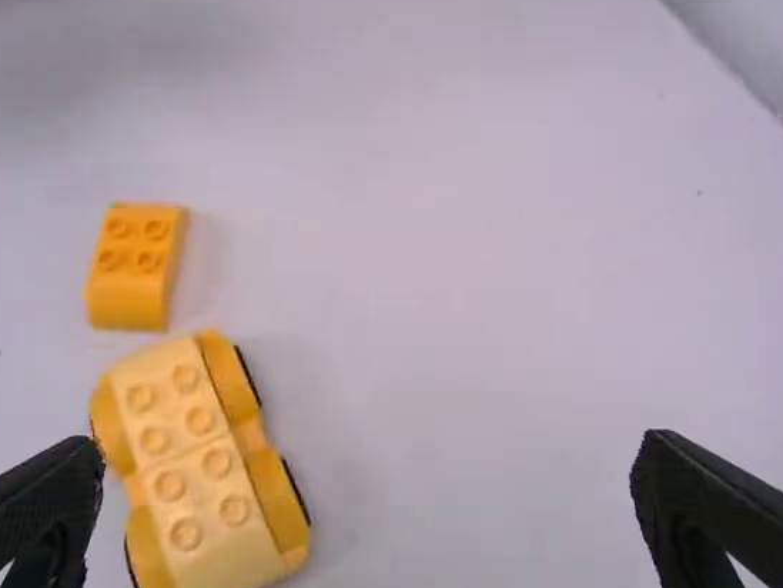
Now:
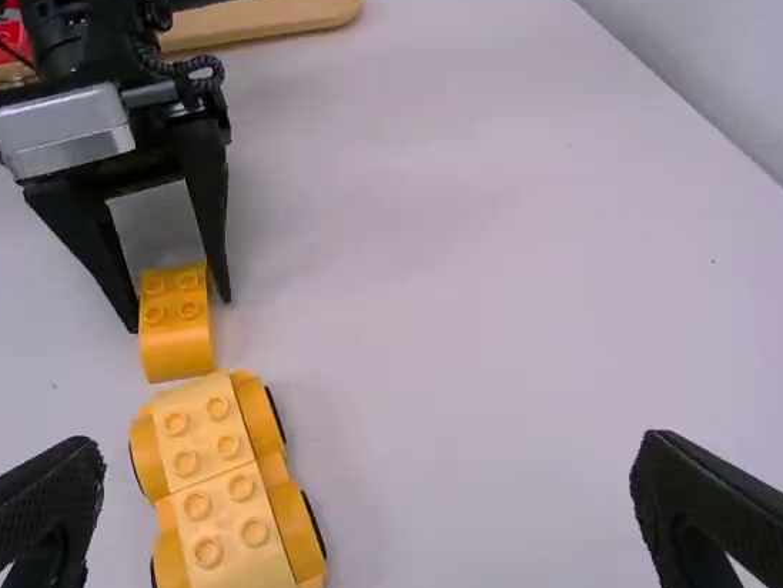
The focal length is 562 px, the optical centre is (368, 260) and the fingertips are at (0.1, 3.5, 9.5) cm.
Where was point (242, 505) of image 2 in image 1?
[219, 482]
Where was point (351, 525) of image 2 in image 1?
[333, 486]
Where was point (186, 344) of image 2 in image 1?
[140, 296]
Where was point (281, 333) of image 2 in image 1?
[247, 282]
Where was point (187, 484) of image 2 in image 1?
[157, 462]
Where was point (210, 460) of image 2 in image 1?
[180, 436]
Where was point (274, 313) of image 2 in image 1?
[234, 256]
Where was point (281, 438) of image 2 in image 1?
[256, 401]
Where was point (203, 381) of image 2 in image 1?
[165, 345]
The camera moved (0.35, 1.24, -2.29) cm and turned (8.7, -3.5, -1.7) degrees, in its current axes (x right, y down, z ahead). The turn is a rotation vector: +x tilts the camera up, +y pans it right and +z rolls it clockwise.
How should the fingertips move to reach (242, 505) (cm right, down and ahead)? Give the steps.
In image 1: (219, 482)
Lens distortion: small
Without the rotation = (219, 482) rotated by (-8.7, 3.5, 1.7) degrees = (237, 579)
Disparity in y = 579 - 505 = 74 px
Pixels from centre = 579 - 260 = 319 px
Depth = (focal length · move down - pixels from centre · move ahead) / disparity = (562 · 1.24 - 319 · (-2.29)) / 74 = (696.88 - (-730.51)) / 74 = 1427.39 / 74 = 19.3 cm
Right of the camera = (x - centre x) · depth / focal length = (242 - 368) · 19.3 / 562 = -4.3 cm
Down from the camera = (y - centre y) · depth / focal length = (505 - 260) · 19.3 / 562 = 8.4 cm
From the fingertips = (right, down, depth) - fingertips = (-4.3, 8.4, 19.3) - (0.1, 3.5, 9.5) = (-4.4, 4.9, 9.8) cm
Between the fingers? no
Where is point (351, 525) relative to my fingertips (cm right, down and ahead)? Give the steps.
In image 1: (333, 486)
Lens distortion: small
Without the rotation = (333, 486) rotated by (-8.7, 3.5, 1.7) degrees = (358, 591)
Disparity in y = 591 - 525 = 66 px
Pixels from centre = 591 - 260 = 331 px
Depth = (focal length · move down - pixels from centre · move ahead) / disparity = (562 · 1.24 - 331 · (-2.29)) / 66 = (696.88 - (-757.99)) / 66 = 1454.87 / 66 = 22.0 cm
Right of the camera = (x - centre x) · depth / focal length = (351 - 368) · 22.0 / 562 = -0.7 cm
Down from the camera = (y - centre y) · depth / focal length = (525 - 260) · 22.0 / 562 = 10.4 cm
From the fingertips = (right, down, depth) - fingertips = (-0.7, 10.4, 22.0) - (0.1, 3.5, 9.5) = (-0.8, 6.9, 12.5) cm
Between the fingers? no
